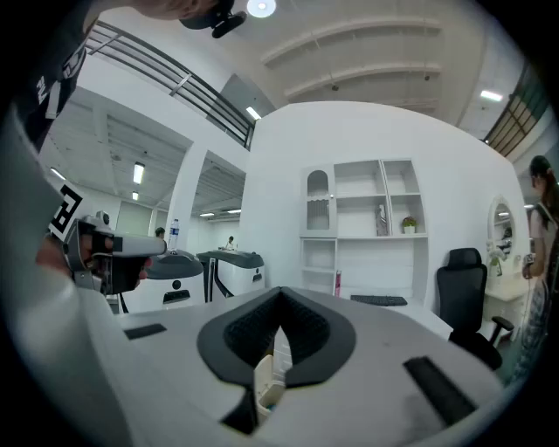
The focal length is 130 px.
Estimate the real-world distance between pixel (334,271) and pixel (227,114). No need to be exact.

Approx. 134 in.

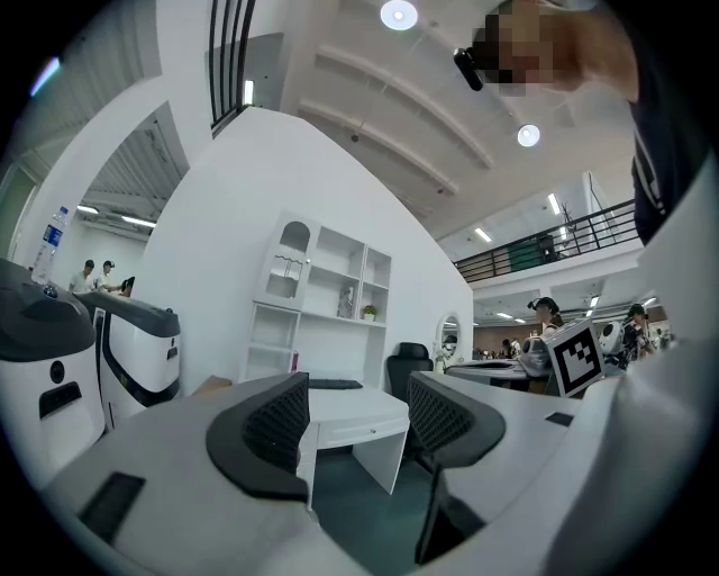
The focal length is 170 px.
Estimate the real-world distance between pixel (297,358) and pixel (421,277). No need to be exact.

Approx. 70 in.

